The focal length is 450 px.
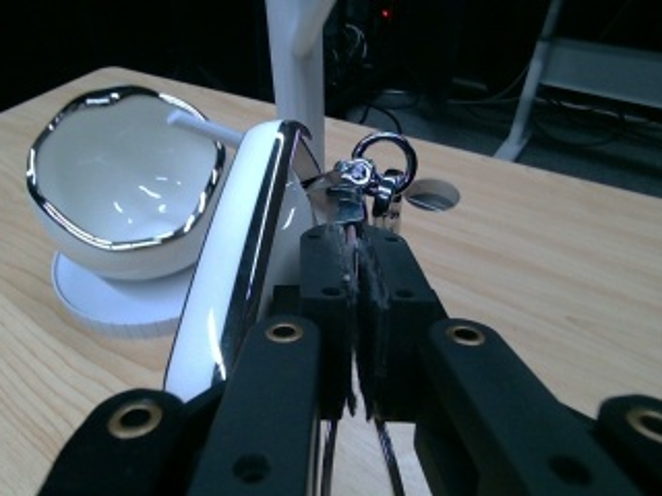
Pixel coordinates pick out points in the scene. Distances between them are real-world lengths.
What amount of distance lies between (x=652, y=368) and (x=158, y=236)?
1.014 ft

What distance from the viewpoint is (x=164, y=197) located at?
350 mm

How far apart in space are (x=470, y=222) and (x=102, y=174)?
0.29m

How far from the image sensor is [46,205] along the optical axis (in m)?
0.26

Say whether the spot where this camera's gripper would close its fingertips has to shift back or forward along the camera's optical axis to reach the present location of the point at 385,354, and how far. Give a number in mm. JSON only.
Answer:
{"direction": "back", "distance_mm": 34}

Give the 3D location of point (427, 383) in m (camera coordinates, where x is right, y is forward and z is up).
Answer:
(0.016, 0.075, -0.023)

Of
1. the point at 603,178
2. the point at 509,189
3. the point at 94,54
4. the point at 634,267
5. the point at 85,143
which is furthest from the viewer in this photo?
the point at 603,178

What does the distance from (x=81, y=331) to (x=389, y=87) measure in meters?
1.84

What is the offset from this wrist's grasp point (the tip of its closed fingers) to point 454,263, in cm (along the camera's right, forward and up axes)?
(8.9, 23.2, -0.5)

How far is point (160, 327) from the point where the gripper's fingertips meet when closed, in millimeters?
223

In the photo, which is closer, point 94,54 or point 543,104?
point 94,54

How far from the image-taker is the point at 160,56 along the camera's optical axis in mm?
1437

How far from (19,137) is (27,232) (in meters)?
0.20

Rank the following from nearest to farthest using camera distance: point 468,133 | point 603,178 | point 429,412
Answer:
1. point 429,412
2. point 603,178
3. point 468,133

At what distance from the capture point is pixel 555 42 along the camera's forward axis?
4.533ft

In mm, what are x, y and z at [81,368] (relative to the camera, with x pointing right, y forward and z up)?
(-161, 282, -78)

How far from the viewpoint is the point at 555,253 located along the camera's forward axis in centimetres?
35.1

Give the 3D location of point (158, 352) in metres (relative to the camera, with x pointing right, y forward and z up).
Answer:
(-0.114, 0.291, -0.069)

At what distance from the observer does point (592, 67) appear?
4.513 ft

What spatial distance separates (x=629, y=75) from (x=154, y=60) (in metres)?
1.45

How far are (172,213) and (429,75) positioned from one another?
61.17 inches

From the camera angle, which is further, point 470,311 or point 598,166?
point 598,166

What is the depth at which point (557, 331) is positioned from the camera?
0.30m

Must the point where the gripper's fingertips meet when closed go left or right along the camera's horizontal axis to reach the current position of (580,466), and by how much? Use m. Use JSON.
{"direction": "right", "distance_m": 0.023}

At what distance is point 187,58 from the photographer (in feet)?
4.95

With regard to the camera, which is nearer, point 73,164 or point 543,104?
point 73,164

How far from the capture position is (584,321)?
30.3cm
